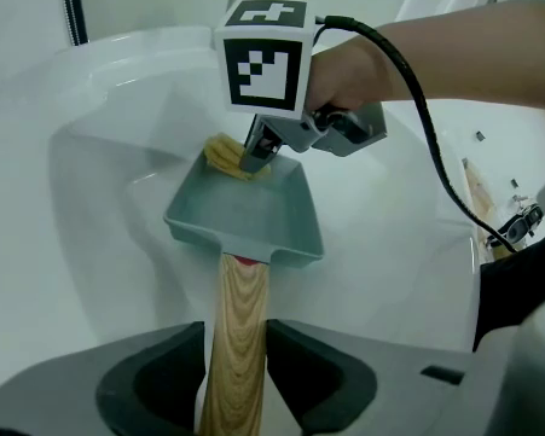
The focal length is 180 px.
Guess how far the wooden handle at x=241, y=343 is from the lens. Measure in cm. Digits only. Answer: 8.3
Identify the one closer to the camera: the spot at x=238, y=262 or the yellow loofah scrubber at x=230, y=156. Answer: spot at x=238, y=262
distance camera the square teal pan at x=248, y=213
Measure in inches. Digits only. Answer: 9.5
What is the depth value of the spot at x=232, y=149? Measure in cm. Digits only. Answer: 25.1
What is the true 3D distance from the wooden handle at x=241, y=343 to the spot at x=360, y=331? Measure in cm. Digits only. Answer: 19.0
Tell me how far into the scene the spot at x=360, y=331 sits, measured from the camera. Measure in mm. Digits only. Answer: 201
